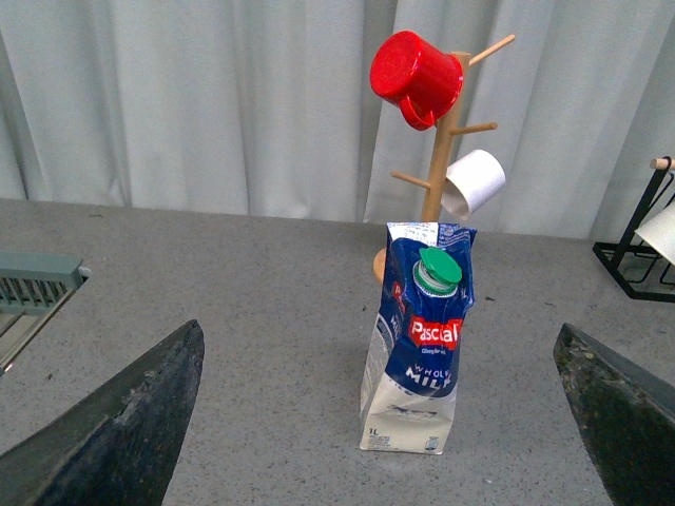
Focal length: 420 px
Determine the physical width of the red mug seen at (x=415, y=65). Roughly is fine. 0.09m
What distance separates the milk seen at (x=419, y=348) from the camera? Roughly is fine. 0.28m
